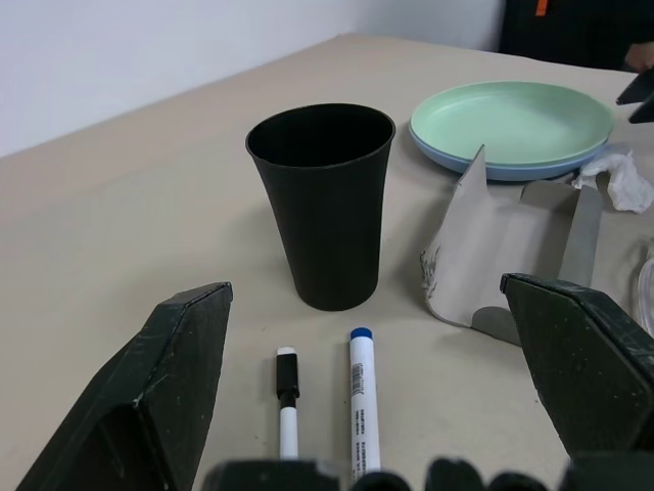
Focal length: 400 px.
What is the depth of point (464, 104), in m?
0.459
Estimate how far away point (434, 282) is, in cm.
24.3
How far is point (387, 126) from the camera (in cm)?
21.2
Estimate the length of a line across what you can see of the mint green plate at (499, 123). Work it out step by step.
Physical size ≈ 17.8 cm
Opposite edges: (411, 123), (612, 123)
Size in pixels = 612 - 411 = 201 px
